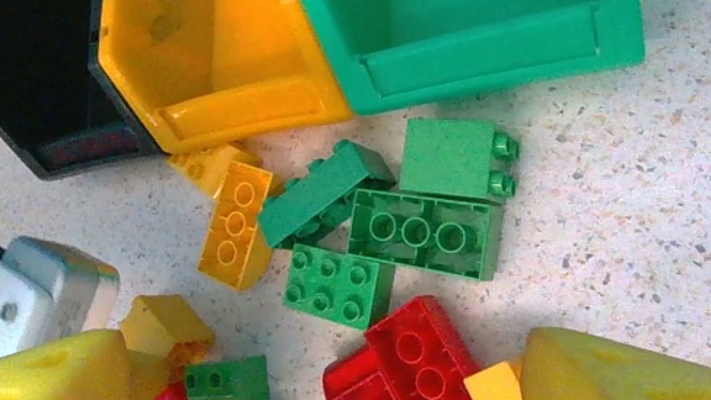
Quick one: the small green brick at (337, 286) narrower than 1.3cm?
A. No B. Yes
A
With respect to the picture, does the yellow bin at (212, 51) head down or up to reach the small green brick at (337, 286)?
A. up B. down
B
camera fixed. does the yellow bin at (212, 51) move left or right to get centred horizontally?
A. left B. right
B
Which direction, right or left, would a robot push the small green brick at (337, 286) to get it to the yellow bin at (212, 51)?
A. left B. right
A
